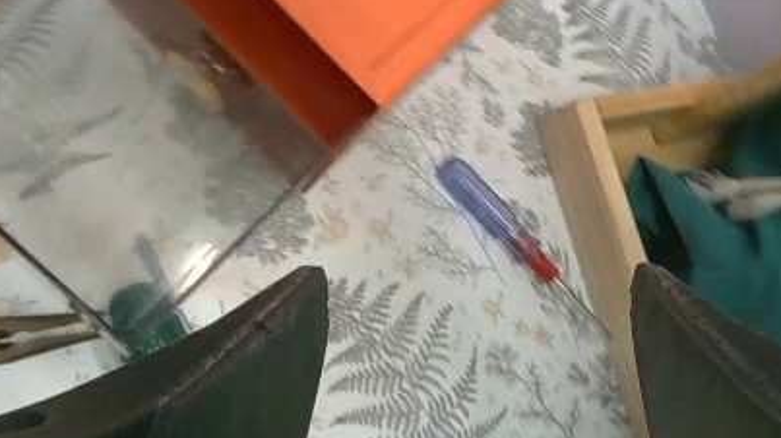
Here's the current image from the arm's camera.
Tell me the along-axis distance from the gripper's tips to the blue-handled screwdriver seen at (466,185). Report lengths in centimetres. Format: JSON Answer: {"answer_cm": 23.3}
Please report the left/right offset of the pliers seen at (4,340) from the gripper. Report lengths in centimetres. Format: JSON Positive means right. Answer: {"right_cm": -23.2}
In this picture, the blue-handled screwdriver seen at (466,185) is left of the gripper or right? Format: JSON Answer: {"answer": "left"}
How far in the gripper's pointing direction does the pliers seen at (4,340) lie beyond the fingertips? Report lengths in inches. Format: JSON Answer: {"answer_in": 3.7}
